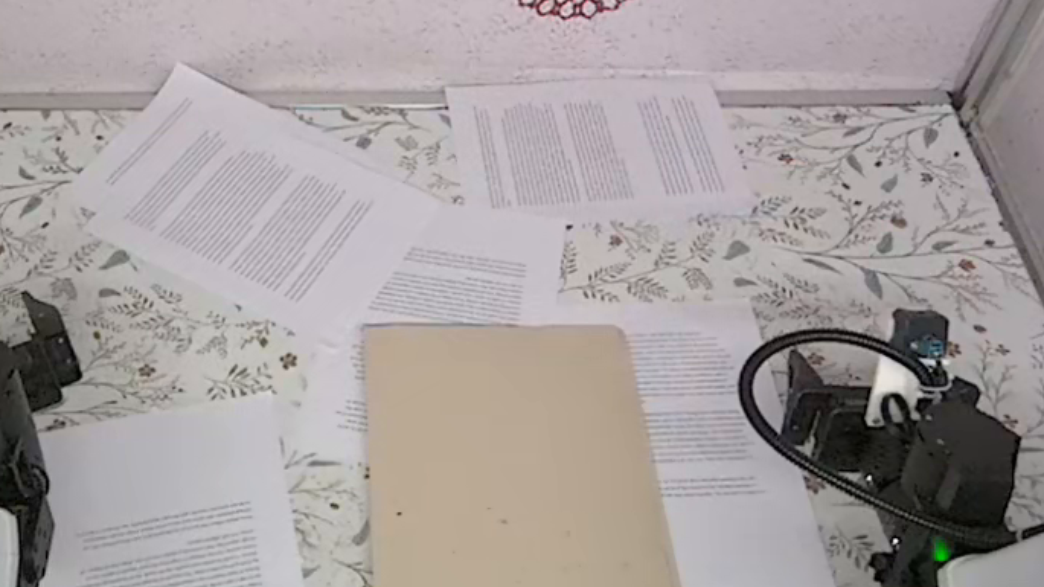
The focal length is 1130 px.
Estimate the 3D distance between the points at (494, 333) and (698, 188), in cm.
28.3
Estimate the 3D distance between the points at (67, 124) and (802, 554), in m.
0.831
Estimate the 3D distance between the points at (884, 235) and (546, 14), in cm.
40.9
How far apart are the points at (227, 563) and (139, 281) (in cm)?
29.9
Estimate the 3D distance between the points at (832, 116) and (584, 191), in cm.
30.2
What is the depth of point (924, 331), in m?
0.803
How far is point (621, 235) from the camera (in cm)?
112.7
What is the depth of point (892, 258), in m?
1.113
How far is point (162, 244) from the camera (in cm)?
111.7
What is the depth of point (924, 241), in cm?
111.9
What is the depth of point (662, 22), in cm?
121.4
